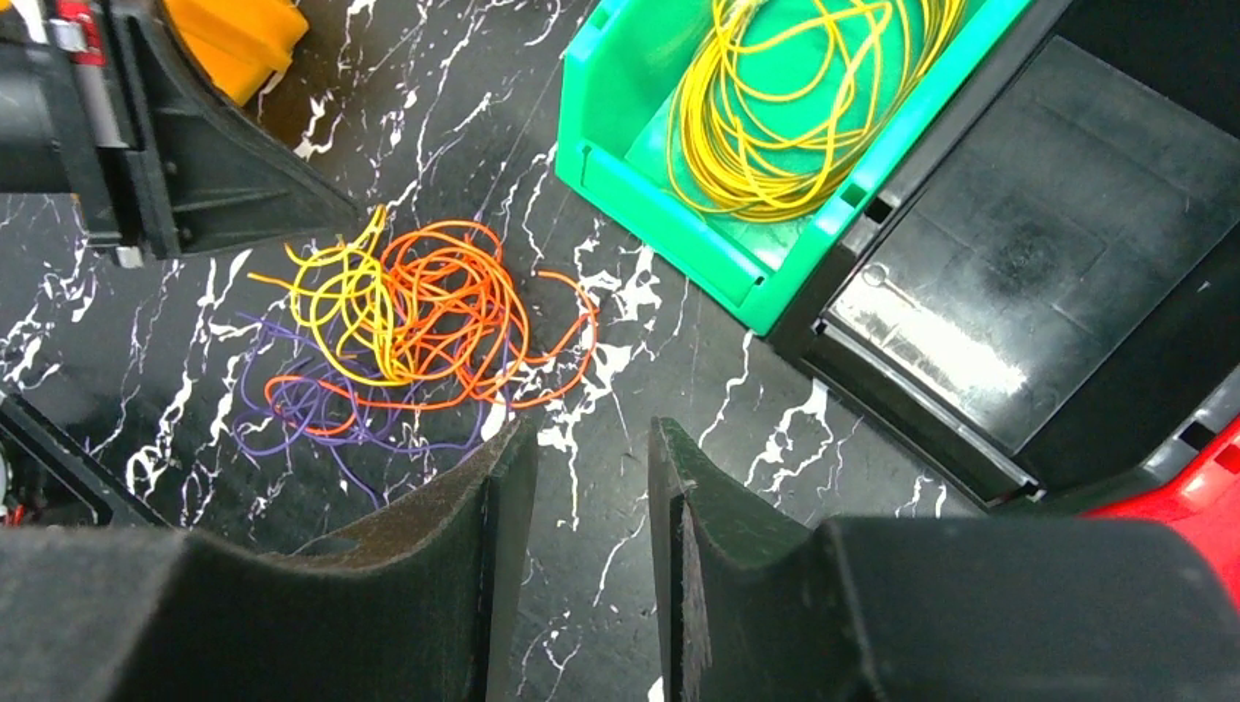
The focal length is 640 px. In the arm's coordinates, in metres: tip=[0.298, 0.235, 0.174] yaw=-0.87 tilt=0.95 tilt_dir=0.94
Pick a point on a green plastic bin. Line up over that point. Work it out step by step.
Green plastic bin: pixel (746, 259)
Going straight down, the gripper lands at: (704, 407)
Error right in the image ≈ 0.026 m
Error up in the image ≈ 0.060 m
Image right, in the arm's axes = (cos(yaw), sin(yaw)) = (cos(-0.87), sin(-0.87)) = (0.645, -0.764)
Image up, in the arm's axes = (-sin(yaw), cos(yaw)) = (0.764, 0.645)
Move = error right × image right + error up × image up = 0.026 × (0.645, -0.764) + 0.060 × (0.764, 0.645) = (0.063, 0.019) m
Target = tip + move = (0.298, 0.235) + (0.063, 0.019) = (0.361, 0.254) m
Distance to move = √(0.063² + 0.019²) = 0.066 m
Lined up already (within 0.02 m)? 0.066 ≥ 0.02, so no
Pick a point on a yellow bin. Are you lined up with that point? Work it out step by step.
Yellow bin: pixel (239, 32)
Going straight down, the gripper lands at: (704, 407)
Error right in the image ≈ -0.234 m
Error up in the image ≈ 0.196 m
Image right, in the arm's axes = (cos(yaw), sin(yaw)) = (cos(-0.87), sin(-0.87)) = (0.645, -0.764)
Image up, in the arm's axes = (-sin(yaw), cos(yaw)) = (0.764, 0.645)
Move = error right × image right + error up × image up = -0.234 × (0.645, -0.764) + 0.196 × (0.764, 0.645) = (-0.001, 0.305) m
Target = tip + move = (0.298, 0.235) + (-0.001, 0.305) = (0.297, 0.540) m
Distance to move = √((-0.001)² + 0.305²) = 0.305 m
Lined up (within 0.02 m)? 0.305 ≥ 0.02, so no
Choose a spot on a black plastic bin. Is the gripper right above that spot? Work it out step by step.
Black plastic bin: pixel (1014, 310)
Going straight down, the gripper lands at: (704, 407)
Error right in the image ≈ 0.131 m
Error up in the image ≈ 0.041 m
Image right, in the arm's axes = (cos(yaw), sin(yaw)) = (cos(-0.87), sin(-0.87)) = (0.645, -0.764)
Image up, in the arm's axes = (-sin(yaw), cos(yaw)) = (0.764, 0.645)
Move = error right × image right + error up × image up = 0.131 × (0.645, -0.764) + 0.041 × (0.764, 0.645) = (0.116, -0.074) m
Target = tip + move = (0.298, 0.235) + (0.116, -0.074) = (0.414, 0.161) m
Distance to move = √(0.116² + (-0.074)²) = 0.138 m
Lined up (within 0.02 m)? 0.138 ≥ 0.02, so no
